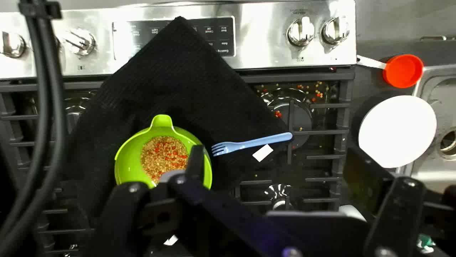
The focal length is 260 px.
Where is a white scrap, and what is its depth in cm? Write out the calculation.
Position in the image: (262, 152)
Endpoints: (255, 158), (270, 146)
Apparent size = √((270 − 255)² + (158 − 146)²) = 19 px
True size ≈ 4.0 cm
Distance = focal length × true size / apparent size = 260 × 4.0 / 19 = 54.7 cm
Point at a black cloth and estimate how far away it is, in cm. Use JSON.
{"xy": [182, 89], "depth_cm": 51.9}
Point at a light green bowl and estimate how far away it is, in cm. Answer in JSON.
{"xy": [130, 162], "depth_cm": 52.1}
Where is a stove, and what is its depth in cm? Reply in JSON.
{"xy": [262, 43], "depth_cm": 54.1}
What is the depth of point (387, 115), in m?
0.62
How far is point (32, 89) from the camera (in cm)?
55.4
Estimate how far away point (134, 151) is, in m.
0.52
